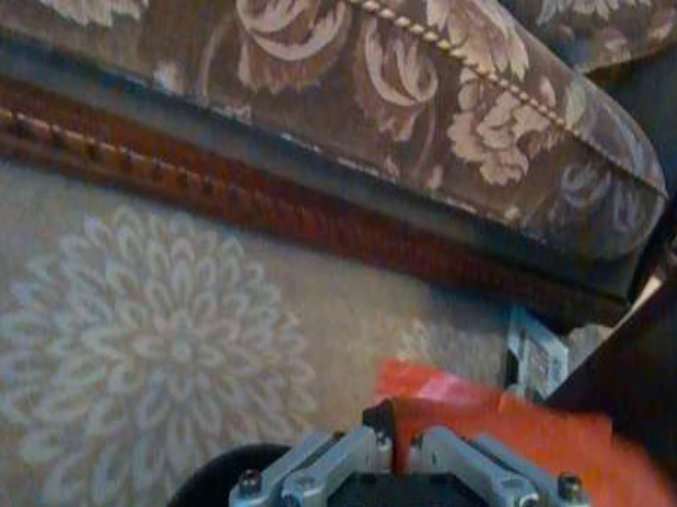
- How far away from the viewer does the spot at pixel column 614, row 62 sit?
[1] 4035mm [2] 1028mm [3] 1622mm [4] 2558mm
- [2]
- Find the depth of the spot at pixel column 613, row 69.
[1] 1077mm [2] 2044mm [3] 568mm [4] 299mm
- [1]
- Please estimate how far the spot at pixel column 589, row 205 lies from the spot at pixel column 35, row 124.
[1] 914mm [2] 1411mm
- [1]
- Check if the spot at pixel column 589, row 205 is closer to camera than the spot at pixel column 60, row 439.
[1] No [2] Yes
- [1]
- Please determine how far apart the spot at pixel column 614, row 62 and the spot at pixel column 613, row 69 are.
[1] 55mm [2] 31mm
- [1]
